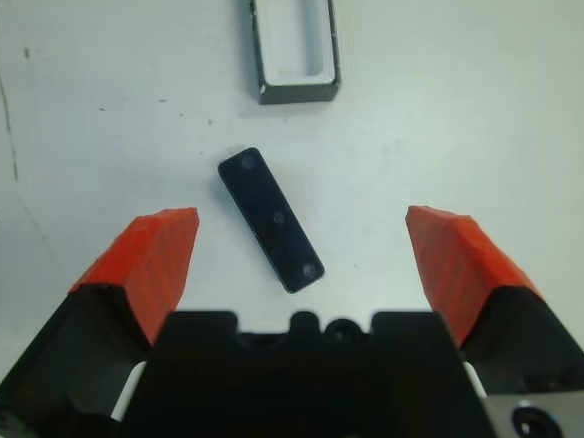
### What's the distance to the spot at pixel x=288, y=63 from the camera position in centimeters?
19.7

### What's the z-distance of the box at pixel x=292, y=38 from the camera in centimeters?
19.7

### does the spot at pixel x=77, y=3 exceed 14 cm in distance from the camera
yep

